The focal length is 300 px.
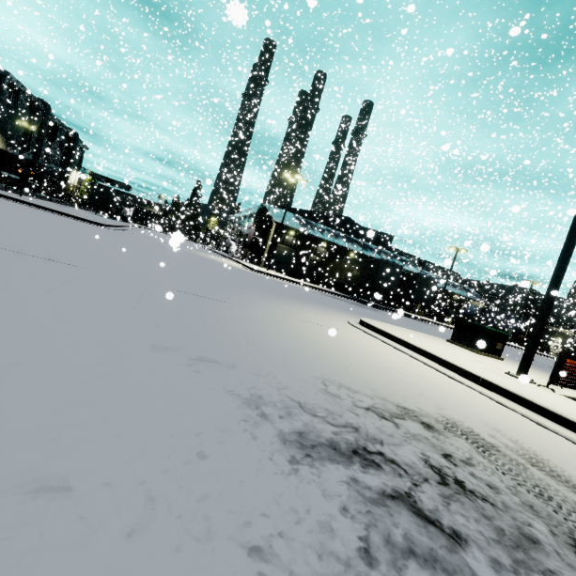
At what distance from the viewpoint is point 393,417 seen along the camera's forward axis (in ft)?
11.1

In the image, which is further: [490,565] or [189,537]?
[490,565]

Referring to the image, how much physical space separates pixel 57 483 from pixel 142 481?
357 mm

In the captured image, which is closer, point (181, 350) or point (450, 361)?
point (181, 350)

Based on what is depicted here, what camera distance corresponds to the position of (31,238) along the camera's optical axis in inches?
309

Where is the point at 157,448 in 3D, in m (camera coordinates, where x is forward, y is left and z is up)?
(1.80, 0.78, -0.96)

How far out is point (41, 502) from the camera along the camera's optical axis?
126 cm

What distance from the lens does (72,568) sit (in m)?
1.07

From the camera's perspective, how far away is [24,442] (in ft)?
5.06

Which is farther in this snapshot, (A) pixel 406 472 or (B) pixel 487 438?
(B) pixel 487 438

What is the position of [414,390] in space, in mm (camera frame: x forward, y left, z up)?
(4710, -1997, -1616)

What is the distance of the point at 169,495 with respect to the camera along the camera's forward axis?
4.90ft

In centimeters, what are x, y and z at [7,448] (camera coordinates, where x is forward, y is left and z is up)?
(147, 137, -78)

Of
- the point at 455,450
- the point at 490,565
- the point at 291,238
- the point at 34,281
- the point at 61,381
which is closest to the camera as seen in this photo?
the point at 490,565

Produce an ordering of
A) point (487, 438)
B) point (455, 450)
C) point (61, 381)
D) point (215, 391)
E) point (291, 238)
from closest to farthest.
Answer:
point (61, 381), point (215, 391), point (455, 450), point (487, 438), point (291, 238)

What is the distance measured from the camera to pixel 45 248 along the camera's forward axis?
7.00 metres

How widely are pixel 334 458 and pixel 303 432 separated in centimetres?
32

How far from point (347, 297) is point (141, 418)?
27903 millimetres

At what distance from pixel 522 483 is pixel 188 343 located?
145 inches

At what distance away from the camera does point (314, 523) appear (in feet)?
5.23

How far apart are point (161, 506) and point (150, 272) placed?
7.79 m

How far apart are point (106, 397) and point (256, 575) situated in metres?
1.50

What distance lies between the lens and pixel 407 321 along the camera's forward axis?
22.7 metres
